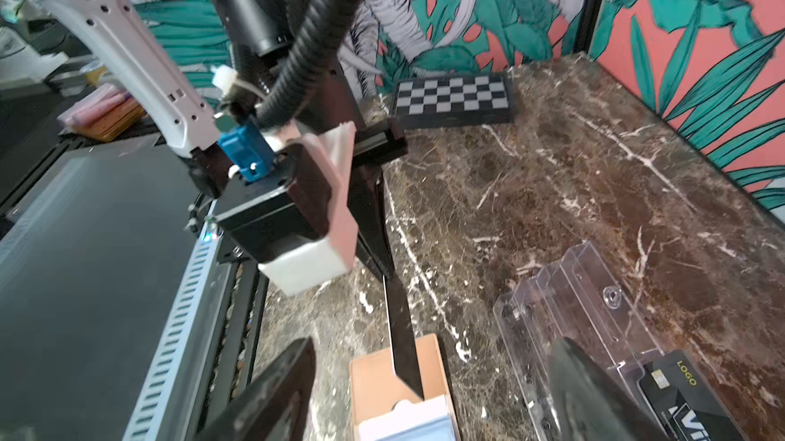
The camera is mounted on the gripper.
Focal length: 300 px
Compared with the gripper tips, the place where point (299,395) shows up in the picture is lower.
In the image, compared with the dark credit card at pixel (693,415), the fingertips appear higher.
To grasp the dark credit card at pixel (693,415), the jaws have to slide right.
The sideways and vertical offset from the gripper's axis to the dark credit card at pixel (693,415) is 7.6 inches right and 6.2 inches down.
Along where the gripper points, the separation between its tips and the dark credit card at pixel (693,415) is 2.6 inches.
